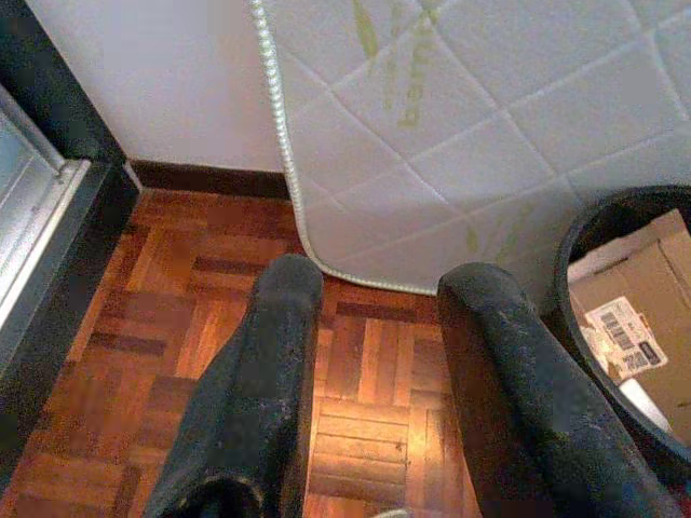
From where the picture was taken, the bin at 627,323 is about 47.2 cm away.
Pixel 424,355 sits 64.7 cm from the camera.
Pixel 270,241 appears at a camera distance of 74.8 cm.
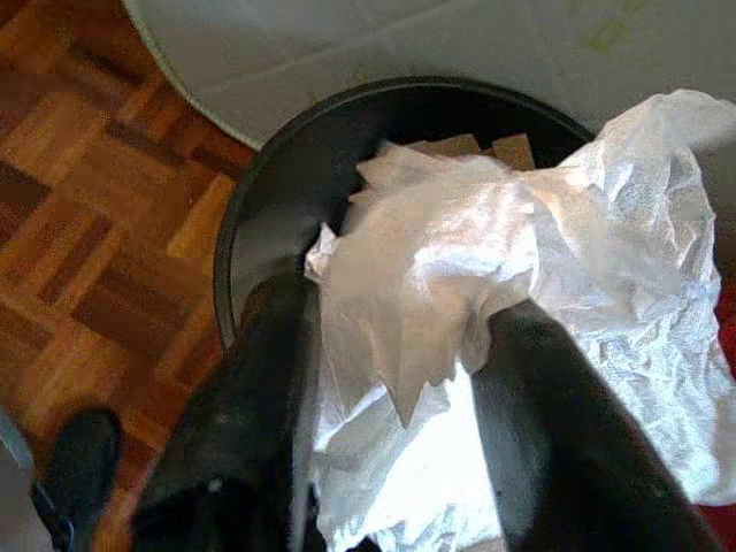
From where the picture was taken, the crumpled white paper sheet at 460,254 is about 9.4 cm away.
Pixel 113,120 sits 63.6 cm from the camera.
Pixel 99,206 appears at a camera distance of 60.3 cm.
